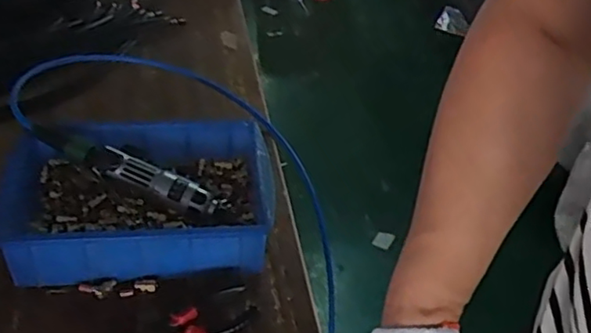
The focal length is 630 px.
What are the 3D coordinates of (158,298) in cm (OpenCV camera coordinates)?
(-14.8, 14.3, 67.4)

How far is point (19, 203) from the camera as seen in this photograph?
0.731m

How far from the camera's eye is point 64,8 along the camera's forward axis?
1.062 metres

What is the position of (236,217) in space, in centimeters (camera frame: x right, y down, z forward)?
(-7.0, 6.0, 74.3)

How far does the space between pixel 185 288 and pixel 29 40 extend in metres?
0.572

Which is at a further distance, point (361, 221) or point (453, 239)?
point (361, 221)

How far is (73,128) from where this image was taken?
0.744 metres

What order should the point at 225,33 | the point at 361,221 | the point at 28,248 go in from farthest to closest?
the point at 361,221
the point at 225,33
the point at 28,248

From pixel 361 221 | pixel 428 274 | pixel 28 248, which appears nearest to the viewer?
pixel 428 274

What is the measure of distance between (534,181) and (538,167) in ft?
0.035

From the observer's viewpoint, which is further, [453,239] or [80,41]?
[80,41]

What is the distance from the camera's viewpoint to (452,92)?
0.434 m

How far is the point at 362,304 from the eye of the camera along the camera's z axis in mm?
1695

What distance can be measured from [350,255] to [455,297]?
1.389 m

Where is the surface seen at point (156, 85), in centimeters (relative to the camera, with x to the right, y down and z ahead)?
(-21.5, -12.6, 96.9)

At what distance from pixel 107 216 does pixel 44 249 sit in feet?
0.372

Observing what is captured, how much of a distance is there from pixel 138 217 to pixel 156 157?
90 mm

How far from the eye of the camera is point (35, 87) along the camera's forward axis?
0.905 metres

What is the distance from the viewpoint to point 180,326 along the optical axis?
640 millimetres

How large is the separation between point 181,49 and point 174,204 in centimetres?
41.4

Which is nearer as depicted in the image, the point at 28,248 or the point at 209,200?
the point at 28,248

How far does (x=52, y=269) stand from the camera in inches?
25.89

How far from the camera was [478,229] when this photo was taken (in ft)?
1.370
